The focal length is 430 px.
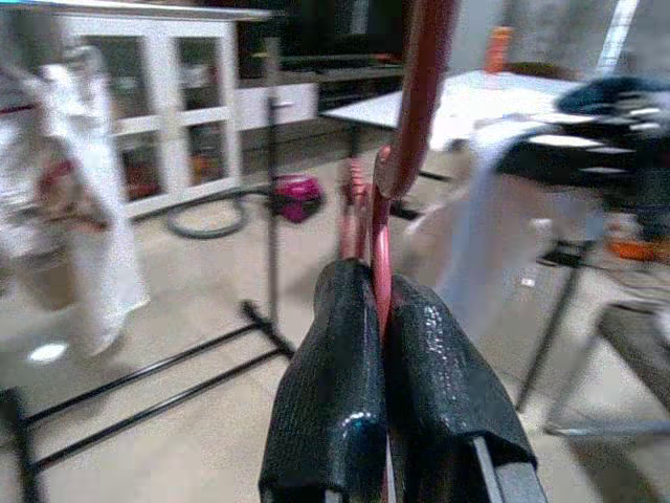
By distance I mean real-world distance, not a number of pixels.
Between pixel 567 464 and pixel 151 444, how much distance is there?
0.95 metres

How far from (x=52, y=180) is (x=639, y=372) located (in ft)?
3.60

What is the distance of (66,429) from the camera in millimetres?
939

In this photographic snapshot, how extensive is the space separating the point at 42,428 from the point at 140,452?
9.37 inches

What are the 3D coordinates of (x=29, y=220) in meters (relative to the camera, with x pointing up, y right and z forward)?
(0.056, -0.508, 0.674)

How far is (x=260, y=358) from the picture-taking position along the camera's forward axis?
1152 millimetres

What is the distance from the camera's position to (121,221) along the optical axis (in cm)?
84.4

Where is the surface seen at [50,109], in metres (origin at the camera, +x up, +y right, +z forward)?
(0.224, -0.451, 0.639)

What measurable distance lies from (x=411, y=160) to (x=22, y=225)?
0.80 meters

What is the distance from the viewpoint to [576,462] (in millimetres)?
997

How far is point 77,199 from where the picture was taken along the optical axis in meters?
0.68

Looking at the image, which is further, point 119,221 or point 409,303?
point 119,221

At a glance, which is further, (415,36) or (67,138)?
(67,138)

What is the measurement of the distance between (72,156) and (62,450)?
64.2cm

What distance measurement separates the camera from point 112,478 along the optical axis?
0.86 meters

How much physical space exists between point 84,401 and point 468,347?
1176 mm

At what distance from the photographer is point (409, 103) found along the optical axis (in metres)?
0.06

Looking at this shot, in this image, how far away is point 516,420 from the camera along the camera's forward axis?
0.198ft

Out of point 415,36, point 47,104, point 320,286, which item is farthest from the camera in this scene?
point 47,104

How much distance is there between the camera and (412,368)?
6.3cm

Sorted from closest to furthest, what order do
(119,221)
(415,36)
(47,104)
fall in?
(415,36) → (47,104) → (119,221)

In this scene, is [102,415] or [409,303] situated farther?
[102,415]

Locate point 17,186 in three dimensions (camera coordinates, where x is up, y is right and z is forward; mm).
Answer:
(110, -516, 656)
